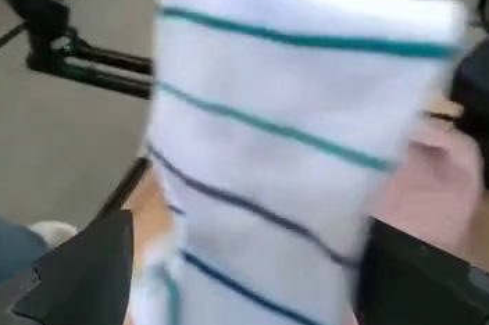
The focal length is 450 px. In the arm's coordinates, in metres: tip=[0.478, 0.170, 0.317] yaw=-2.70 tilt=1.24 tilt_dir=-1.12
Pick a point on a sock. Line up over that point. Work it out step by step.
Sock: pixel (291, 145)
Where the gripper would land: (233, 229)
Error right in the picture ≈ 0.011 m
Error up in the picture ≈ 0.000 m
Picture right, in the arm's axes = (cos(yaw), sin(yaw)) = (cos(-2.70), sin(-2.70)) = (-0.904, -0.427)
Picture up, in the arm's axes = (-sin(yaw), cos(yaw)) = (0.427, -0.904)
Move = error right × picture right + error up × picture up = 0.011 × (-0.904, -0.427) + 0.000 × (0.427, -0.904) = (-0.010, -0.005) m
Target = tip + move = (0.478, 0.170) + (-0.010, -0.005) = (0.468, 0.165) m
Length of the move = √((-0.010)² + (-0.005)²) = 0.011 m
Lined up already (within 0.02 m)? 0.011 < 0.02, so yes
